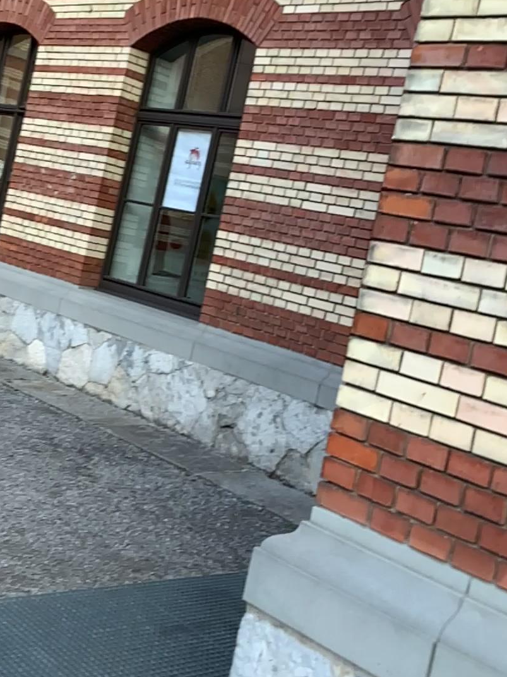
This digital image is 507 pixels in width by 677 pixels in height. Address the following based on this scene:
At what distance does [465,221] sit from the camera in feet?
8.72

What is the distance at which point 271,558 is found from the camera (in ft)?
9.54

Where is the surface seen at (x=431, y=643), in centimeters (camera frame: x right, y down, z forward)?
(43, 73, 253)

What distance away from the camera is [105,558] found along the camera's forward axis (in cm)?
500

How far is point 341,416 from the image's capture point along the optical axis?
291cm

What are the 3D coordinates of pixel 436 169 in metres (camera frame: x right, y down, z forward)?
(0.50, -0.46, 2.74)

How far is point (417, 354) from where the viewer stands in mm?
2727

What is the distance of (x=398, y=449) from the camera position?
2.76 meters

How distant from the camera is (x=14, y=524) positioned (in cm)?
492

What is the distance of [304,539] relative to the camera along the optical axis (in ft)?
9.49

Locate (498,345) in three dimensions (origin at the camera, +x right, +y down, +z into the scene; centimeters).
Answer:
(61, 1, 256)

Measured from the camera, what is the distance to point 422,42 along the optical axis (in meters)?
2.81
